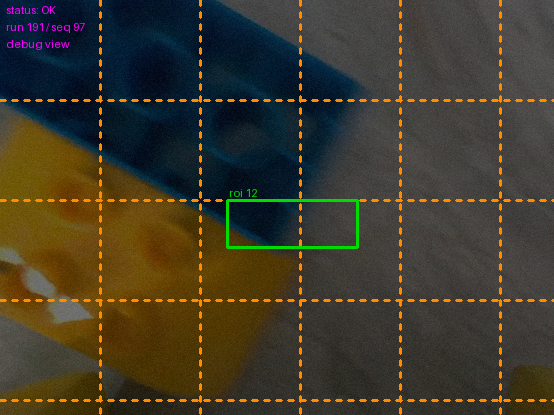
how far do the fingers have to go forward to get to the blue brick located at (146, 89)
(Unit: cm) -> 1.2 centimetres.
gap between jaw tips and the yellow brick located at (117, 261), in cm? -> 4.7 centimetres.
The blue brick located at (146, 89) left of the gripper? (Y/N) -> Y.
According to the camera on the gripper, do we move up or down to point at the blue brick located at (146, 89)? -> Up.
